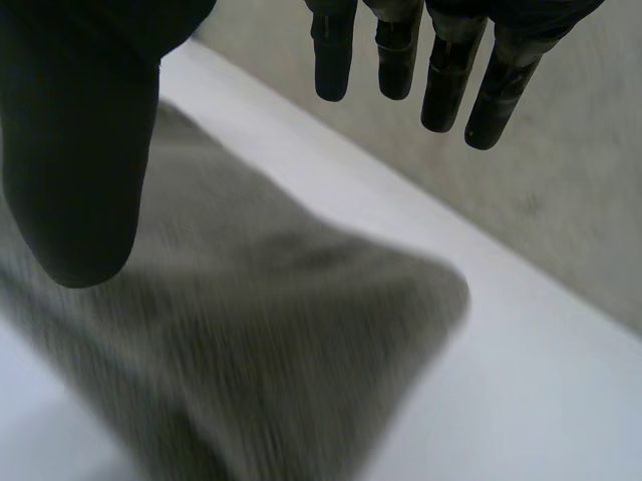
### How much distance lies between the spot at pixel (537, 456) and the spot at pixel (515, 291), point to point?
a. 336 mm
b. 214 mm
b

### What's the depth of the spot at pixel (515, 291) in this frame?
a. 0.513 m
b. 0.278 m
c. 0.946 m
a

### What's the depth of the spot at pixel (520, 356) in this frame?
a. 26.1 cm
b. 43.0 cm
b

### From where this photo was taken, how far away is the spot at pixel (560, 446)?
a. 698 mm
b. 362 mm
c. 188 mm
b

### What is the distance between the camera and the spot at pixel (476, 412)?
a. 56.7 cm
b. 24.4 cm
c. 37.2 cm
c

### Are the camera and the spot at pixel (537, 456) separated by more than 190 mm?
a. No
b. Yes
b

